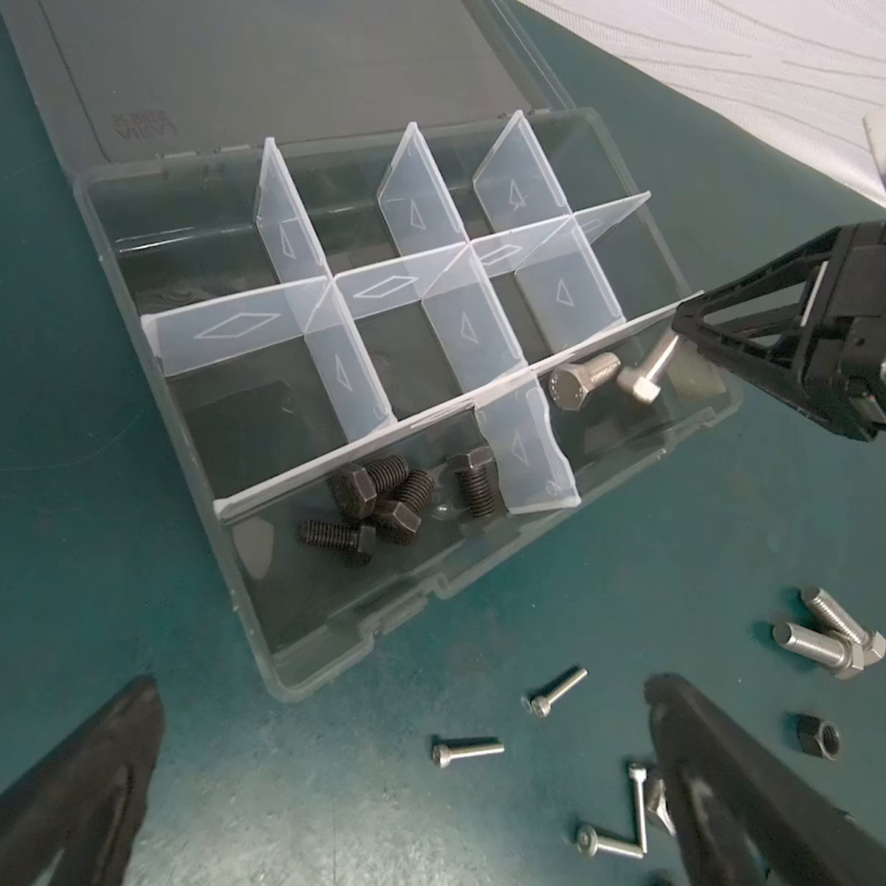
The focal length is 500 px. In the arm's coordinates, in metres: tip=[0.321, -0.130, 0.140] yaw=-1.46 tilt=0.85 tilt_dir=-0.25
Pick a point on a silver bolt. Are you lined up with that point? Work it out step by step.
Silver bolt: at (643, 379)
Where the gripper would land if lowered vertically: (309, 669)
Gap right in the picture ≈ 0.180 m
Gap up in the picture ≈ 0.129 m
Picture right, in the arm's axes = (cos(yaw), sin(yaw)) = (cos(-1.46), sin(-1.46)) = (0.111, -0.994)
Picture up, in the arm's axes = (-sin(yaw), cos(yaw)) = (0.994, 0.111)
Move = gap right × picture right + gap up × picture up = 0.180 × (0.111, -0.994) + 0.129 × (0.994, 0.111) = (0.148, -0.165) m
New position = tip + move = (0.321, -0.130) + (0.148, -0.165) = (0.469, -0.295) m
Length of the move = √(0.148² + (-0.165)²) = 0.222 m
Lined up (within 0.02 m)? 0.222 ≥ 0.02, so no
